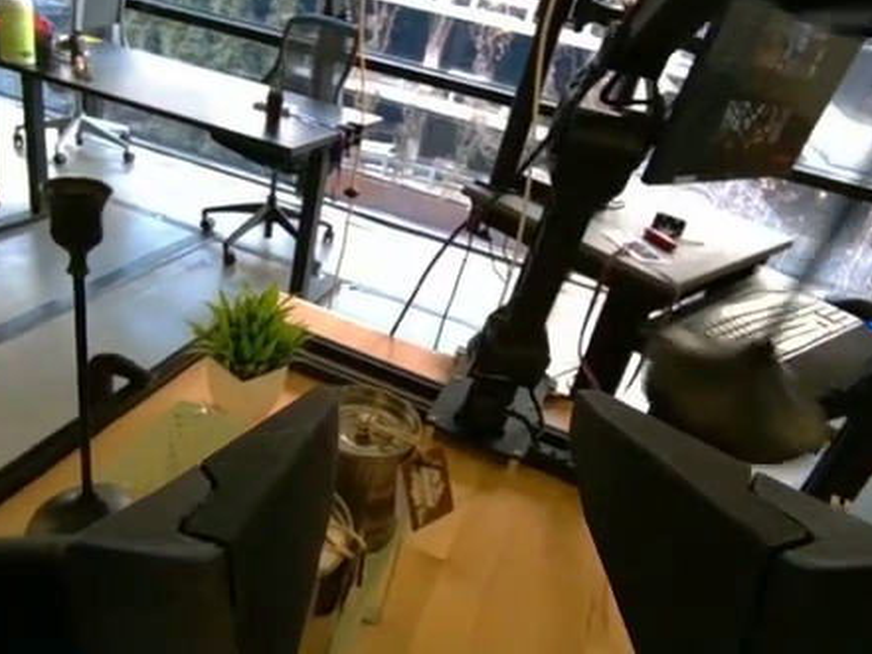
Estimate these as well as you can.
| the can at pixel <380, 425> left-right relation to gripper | Left. |
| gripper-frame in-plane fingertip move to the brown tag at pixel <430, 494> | 0.013 m right / 0.207 m down. |
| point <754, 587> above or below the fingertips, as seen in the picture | Below. |
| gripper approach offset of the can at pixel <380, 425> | 0.279 m. |
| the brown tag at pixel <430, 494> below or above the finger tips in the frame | Below. |
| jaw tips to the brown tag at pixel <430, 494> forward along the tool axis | 0.258 m. |
